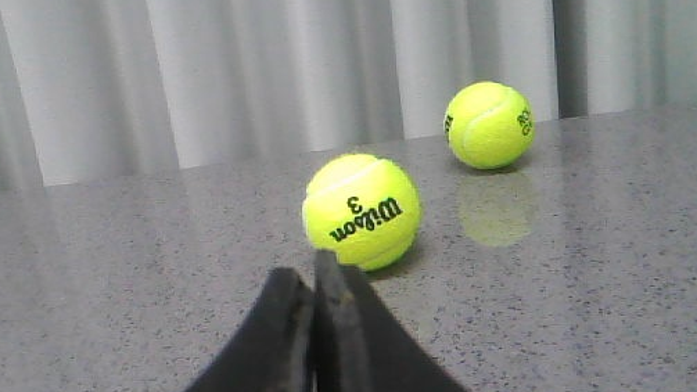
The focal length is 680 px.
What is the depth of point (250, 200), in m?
0.556
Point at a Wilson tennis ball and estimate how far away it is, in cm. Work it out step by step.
Location: (360, 211)
Edges: (307, 195), (417, 226)
Size in the image = √((417 - 307)² + (226 - 195)²) = 114 px
Real size ≈ 6.4 cm
Distance from the camera = focal length × real size / size in the image = 680 × 6.4 / 114 = 38.2 cm
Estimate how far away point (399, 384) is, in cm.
7.8
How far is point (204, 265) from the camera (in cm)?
44.1
